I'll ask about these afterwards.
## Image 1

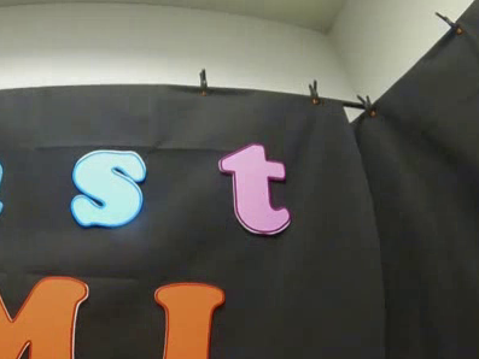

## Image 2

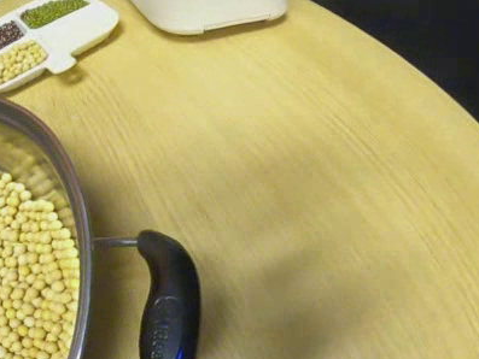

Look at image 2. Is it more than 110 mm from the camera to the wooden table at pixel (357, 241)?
Yes
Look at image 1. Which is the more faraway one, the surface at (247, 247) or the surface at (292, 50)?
The surface at (292, 50)
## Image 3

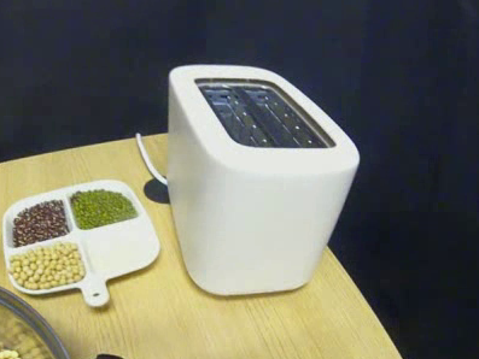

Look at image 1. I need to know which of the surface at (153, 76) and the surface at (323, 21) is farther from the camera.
The surface at (323, 21)
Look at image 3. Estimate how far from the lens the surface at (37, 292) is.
261 mm
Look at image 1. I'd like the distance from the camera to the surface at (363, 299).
798 mm
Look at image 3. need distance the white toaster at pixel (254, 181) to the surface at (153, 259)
138 mm
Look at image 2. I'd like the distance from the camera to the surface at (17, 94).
255 mm
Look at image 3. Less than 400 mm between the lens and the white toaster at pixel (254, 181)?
Yes
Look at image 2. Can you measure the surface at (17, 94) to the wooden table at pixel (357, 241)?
258 mm
